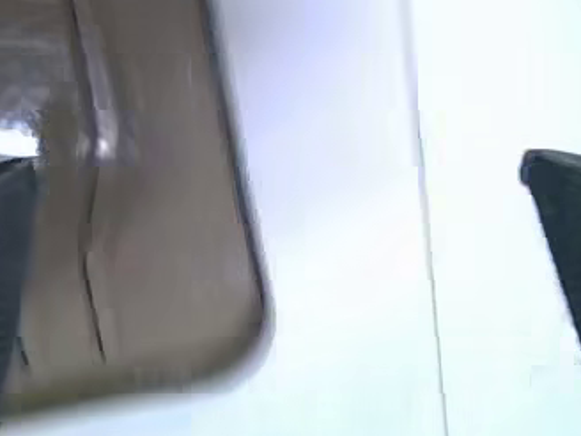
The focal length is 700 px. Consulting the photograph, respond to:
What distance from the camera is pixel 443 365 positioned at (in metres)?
0.343

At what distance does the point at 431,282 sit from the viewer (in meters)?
0.331

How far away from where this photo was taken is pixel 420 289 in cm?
32.4

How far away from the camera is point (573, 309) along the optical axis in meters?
0.100
